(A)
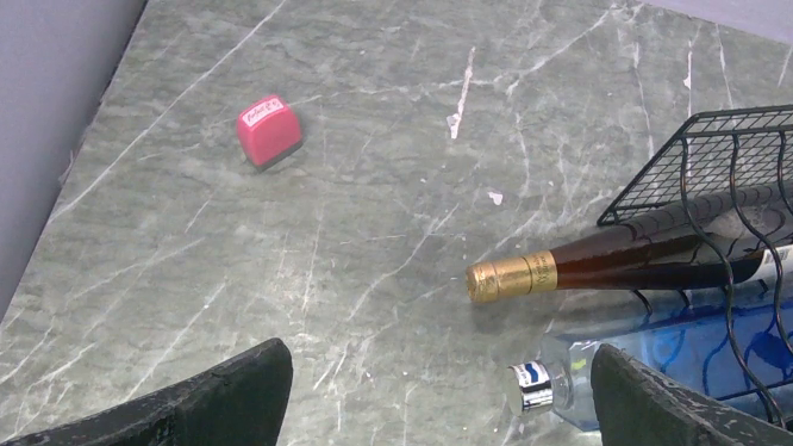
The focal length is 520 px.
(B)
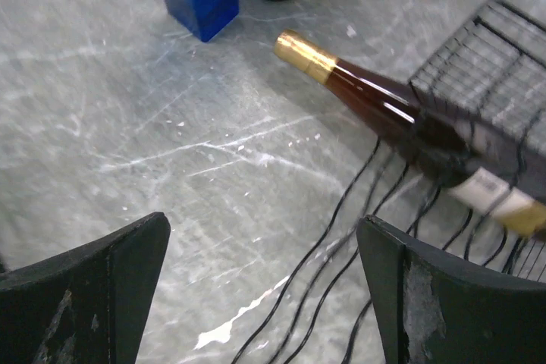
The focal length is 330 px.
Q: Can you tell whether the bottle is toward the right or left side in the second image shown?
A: right
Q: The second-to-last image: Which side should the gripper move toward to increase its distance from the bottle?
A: left
